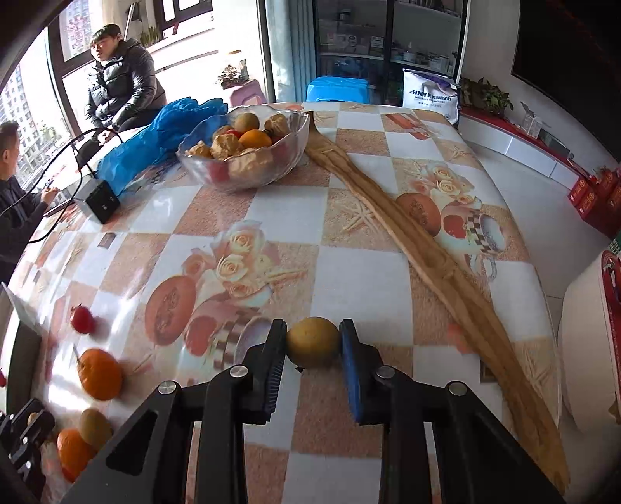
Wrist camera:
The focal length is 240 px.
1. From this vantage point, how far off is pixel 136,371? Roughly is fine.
11 cm
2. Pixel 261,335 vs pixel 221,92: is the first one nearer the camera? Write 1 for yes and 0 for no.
1
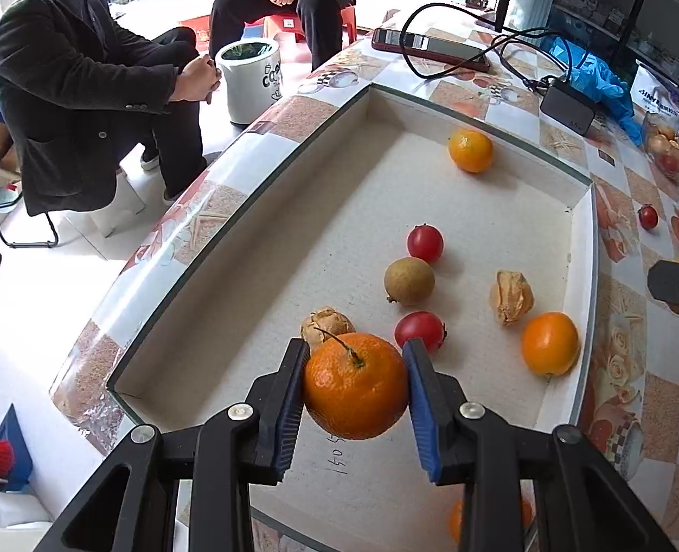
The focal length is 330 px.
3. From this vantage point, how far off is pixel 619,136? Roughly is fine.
31 cm
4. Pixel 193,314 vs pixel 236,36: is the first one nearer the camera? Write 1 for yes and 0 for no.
1
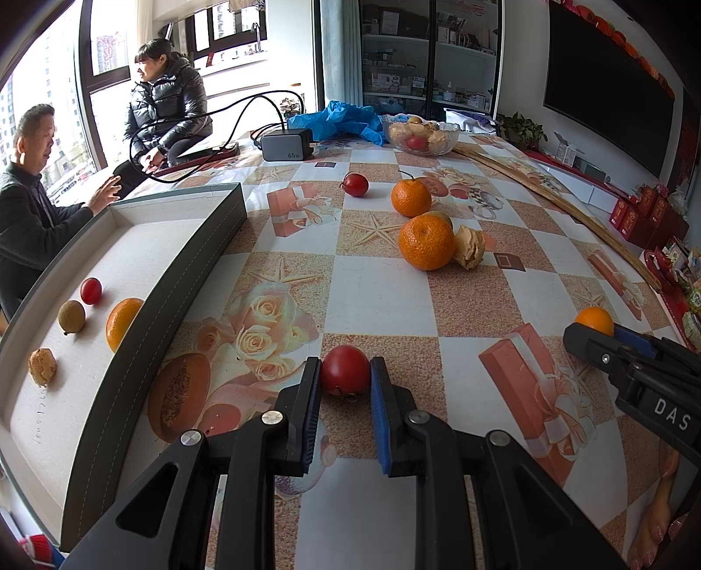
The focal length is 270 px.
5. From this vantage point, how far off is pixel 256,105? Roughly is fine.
123 cm
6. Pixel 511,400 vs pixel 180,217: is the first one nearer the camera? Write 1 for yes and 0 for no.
1
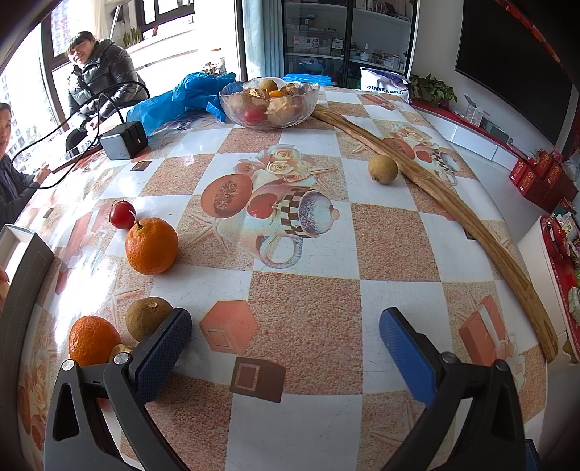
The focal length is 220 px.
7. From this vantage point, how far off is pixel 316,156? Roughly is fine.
20 cm
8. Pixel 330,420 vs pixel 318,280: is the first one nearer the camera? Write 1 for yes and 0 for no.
1
